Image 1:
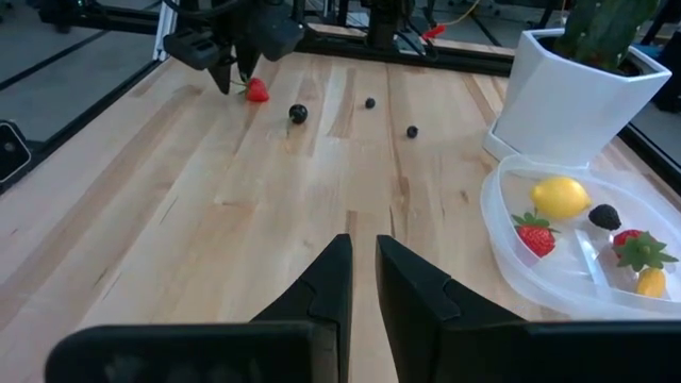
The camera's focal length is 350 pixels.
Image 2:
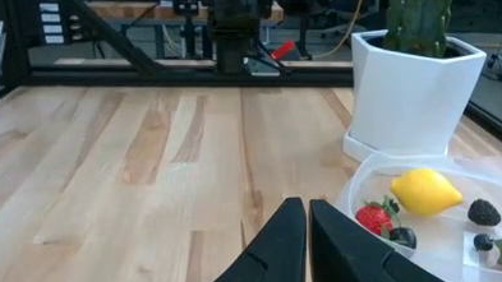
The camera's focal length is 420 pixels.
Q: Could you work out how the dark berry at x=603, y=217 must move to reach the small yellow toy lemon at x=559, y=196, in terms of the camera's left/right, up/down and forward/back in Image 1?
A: left: 4.8 cm, up: 2.1 cm and back: 0.4 cm
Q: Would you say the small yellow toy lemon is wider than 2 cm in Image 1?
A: yep
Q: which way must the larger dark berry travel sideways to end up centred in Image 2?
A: left
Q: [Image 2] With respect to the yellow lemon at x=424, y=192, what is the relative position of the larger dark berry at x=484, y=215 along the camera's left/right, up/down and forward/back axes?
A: right: 4.9 cm, down: 1.9 cm and back: 1.4 cm
